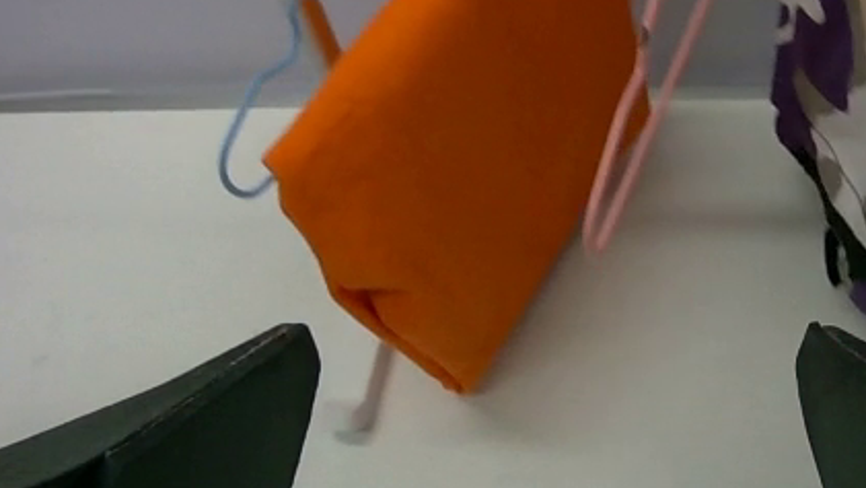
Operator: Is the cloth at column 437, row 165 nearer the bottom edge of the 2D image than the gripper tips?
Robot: No.
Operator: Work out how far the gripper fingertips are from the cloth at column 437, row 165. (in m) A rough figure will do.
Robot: Right now, the cloth at column 437, row 165 is 0.32 m from the gripper tips.
